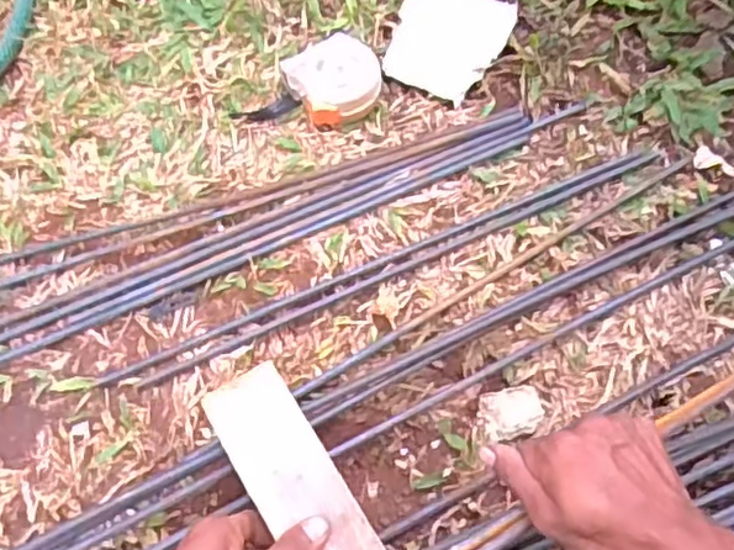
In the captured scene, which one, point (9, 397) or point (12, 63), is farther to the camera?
point (12, 63)

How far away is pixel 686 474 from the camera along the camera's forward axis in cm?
60.6

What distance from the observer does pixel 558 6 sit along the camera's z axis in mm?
741

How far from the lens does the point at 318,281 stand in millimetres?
634

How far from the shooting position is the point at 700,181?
0.69m

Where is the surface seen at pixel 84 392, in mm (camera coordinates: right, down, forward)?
(-229, 95, 589)

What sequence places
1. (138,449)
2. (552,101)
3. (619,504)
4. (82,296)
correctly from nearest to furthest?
(619,504) < (138,449) < (82,296) < (552,101)

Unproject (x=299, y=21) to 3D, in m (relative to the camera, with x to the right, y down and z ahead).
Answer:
(-0.069, -0.258, 0.747)

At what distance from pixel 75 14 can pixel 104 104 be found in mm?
142

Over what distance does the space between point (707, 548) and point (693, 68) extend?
49.5 centimetres

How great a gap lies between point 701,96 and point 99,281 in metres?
0.59

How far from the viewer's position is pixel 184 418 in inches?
22.56

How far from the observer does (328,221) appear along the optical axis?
650 millimetres

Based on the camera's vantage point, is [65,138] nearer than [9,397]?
No

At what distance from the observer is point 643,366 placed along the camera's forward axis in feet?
2.03

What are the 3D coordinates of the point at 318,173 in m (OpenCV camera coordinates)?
(-0.044, -0.093, 0.672)

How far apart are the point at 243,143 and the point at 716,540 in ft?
1.62

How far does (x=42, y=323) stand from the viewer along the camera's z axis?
2.022ft

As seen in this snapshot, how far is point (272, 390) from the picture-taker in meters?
0.50

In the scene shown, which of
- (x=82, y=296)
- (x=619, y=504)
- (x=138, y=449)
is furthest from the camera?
(x=82, y=296)

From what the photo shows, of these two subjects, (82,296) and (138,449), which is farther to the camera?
(82,296)

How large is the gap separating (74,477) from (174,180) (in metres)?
0.28

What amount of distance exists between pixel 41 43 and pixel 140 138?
0.20m
